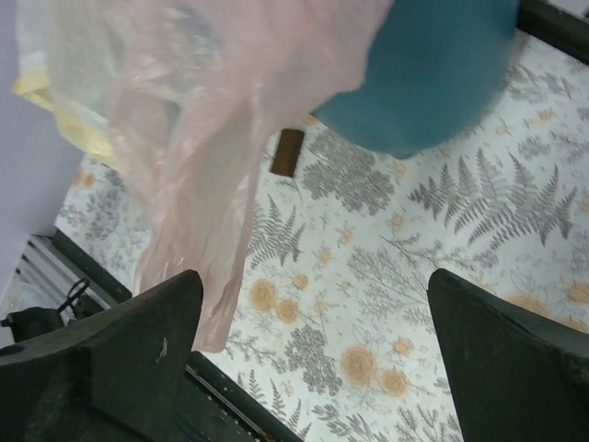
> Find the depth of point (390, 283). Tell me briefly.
From where the picture was taken, point (390, 283) is about 16.8 in away.
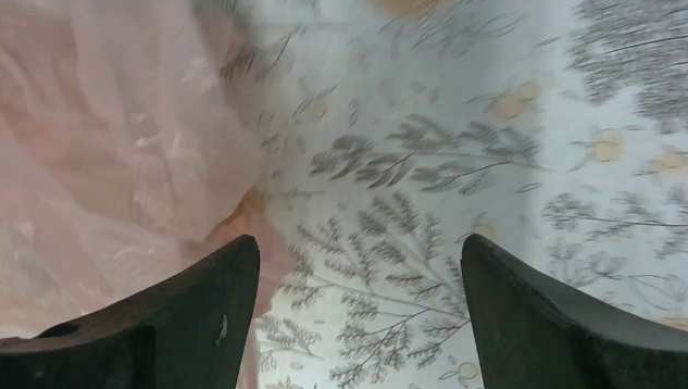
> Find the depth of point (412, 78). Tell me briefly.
From where the picture was taken, point (412, 78) is about 8.5 in away.
